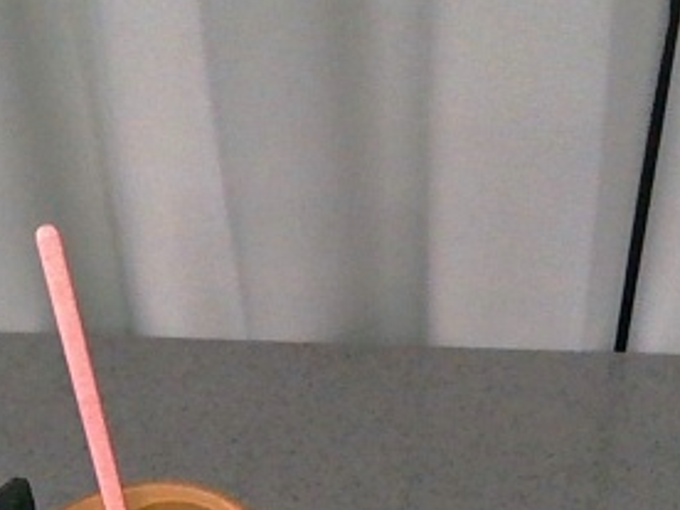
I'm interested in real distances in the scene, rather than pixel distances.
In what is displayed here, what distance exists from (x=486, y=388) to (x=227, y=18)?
25.9cm

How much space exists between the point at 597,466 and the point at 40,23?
1.331ft

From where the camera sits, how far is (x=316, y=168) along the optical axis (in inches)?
23.17

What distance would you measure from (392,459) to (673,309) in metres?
0.21

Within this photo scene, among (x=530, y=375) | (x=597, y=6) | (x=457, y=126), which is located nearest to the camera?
(x=597, y=6)

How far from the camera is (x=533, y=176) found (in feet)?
1.85

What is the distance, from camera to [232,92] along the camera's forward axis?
54.9 cm

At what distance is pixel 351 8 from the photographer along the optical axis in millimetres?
553

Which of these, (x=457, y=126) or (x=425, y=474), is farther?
(x=457, y=126)

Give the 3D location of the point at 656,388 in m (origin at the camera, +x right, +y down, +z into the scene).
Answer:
(0.188, 0.079, 0.579)

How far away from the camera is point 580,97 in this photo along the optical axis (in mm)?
536

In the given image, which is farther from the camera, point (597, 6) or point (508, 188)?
point (508, 188)

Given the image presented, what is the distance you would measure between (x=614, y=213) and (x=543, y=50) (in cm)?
11.1

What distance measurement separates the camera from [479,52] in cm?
53.3

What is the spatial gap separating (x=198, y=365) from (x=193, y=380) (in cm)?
1.5

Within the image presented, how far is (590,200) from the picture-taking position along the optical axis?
0.57 meters

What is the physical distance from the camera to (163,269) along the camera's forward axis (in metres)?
0.62

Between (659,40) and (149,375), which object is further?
(149,375)

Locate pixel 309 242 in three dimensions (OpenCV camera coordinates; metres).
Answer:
(-0.019, -0.007, 0.611)

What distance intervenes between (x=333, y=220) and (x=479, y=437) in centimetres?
16.2

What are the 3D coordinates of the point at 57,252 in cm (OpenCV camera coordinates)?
(-8.8, -0.1, 30.7)

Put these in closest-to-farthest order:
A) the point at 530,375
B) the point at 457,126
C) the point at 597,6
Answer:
1. the point at 597,6
2. the point at 457,126
3. the point at 530,375

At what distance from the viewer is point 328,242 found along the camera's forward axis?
0.61 meters
